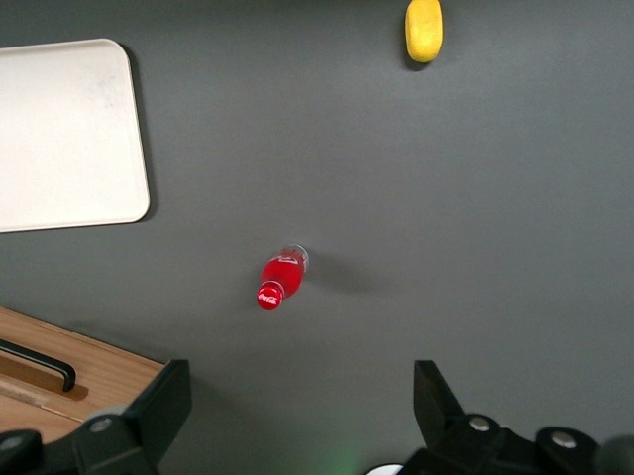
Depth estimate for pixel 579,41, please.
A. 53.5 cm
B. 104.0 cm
A.

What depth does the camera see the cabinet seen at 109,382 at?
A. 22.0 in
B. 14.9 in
A.

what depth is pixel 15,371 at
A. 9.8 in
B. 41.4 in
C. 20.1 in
C.

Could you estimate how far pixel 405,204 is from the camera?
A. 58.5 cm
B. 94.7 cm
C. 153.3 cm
A.

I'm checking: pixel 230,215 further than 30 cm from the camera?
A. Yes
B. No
A.

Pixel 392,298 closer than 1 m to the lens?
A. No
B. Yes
B.

